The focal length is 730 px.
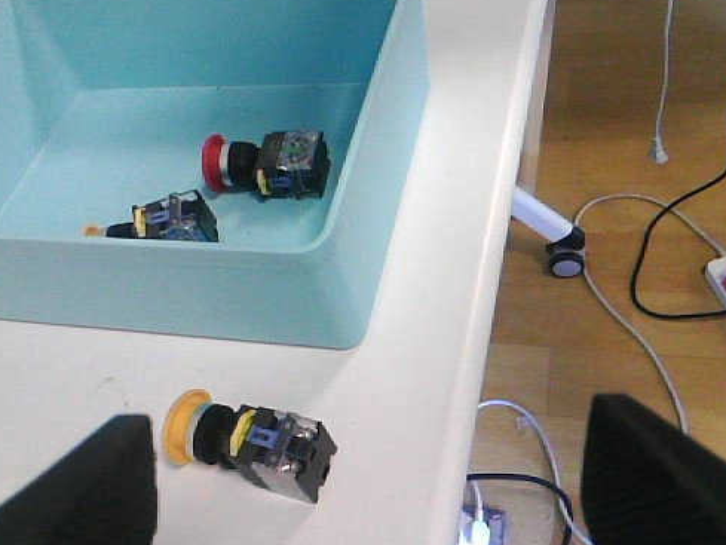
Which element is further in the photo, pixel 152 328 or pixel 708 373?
pixel 708 373

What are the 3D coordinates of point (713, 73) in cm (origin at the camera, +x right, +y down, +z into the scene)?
(74.1, -42.1, 152.6)

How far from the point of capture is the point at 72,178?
53.5cm

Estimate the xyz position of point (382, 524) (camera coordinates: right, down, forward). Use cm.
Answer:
(0.9, 11.6, 33.8)

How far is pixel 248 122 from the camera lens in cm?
53.3

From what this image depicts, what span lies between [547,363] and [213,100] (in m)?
0.831

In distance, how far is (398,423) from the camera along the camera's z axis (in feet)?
1.200

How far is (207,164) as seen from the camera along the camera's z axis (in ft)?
1.537

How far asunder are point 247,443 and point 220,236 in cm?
16.8

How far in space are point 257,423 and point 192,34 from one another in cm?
32.2

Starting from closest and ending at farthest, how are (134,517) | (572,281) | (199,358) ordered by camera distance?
(134,517), (199,358), (572,281)

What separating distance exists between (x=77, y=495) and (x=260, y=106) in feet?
1.587

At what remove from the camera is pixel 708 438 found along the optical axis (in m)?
1.069

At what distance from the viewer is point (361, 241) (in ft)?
1.188

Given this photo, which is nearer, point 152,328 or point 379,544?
point 379,544

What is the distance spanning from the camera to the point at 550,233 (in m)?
1.256

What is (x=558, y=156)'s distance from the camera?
148.6 centimetres

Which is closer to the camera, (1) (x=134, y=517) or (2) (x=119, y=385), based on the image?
(1) (x=134, y=517)

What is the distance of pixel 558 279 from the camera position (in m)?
1.309

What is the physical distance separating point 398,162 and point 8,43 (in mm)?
304

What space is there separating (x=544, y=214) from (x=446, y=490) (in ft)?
3.103

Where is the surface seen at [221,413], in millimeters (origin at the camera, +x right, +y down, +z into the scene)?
(-68, 68, 357)

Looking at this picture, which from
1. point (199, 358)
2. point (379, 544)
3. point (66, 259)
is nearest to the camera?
point (379, 544)
